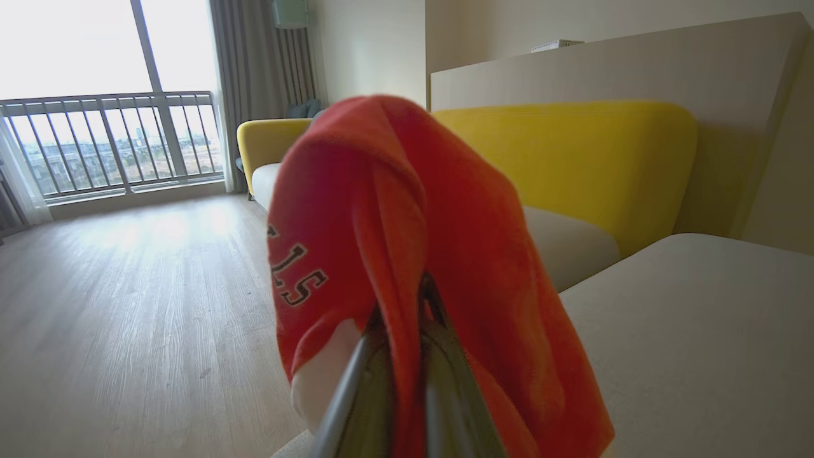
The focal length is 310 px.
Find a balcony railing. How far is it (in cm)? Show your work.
Position in the image: (109, 144)
Endpoints: (109, 94), (114, 193)
Apparent size = √((114 − 109)² + (193 − 94)²) = 99 px
Real size ≈ 91.1 cm
Distance from the camera = focal length × real size / apparent size = 310 × 91.1 / 99 = 285.3 cm
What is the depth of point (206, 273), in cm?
146.9
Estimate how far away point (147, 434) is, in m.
0.702
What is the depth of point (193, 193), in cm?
309.8
